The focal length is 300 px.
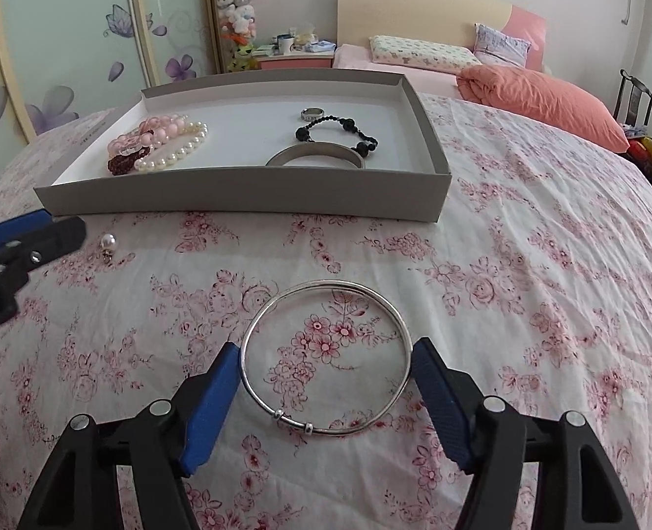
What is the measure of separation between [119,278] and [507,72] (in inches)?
52.45

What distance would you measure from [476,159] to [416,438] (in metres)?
0.22

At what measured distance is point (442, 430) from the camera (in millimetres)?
79

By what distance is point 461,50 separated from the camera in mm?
1433

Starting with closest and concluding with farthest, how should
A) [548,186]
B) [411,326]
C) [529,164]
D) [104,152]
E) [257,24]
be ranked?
[411,326]
[548,186]
[529,164]
[104,152]
[257,24]

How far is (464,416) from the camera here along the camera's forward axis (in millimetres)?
69

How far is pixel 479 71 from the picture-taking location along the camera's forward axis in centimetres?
93.9

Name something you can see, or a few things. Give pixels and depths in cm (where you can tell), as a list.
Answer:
- grey tray (240, 193): 16.6 cm
- bedspread (525, 293): 14.2 cm
- thin silver bangle (326, 357)
- pearl earring (108, 243): 15.7 cm

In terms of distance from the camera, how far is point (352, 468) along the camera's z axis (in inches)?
3.73

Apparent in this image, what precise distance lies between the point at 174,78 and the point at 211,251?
5.934ft

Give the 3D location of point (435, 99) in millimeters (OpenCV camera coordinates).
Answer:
(134, -205, 317)

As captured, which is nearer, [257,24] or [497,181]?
[497,181]

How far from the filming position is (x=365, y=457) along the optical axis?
0.10 metres

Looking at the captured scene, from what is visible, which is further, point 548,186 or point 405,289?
point 548,186

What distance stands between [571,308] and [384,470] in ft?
0.45

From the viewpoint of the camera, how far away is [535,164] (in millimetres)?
232

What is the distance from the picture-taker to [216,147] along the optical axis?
234 millimetres

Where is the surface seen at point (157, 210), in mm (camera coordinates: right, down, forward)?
(-116, -38, 183)
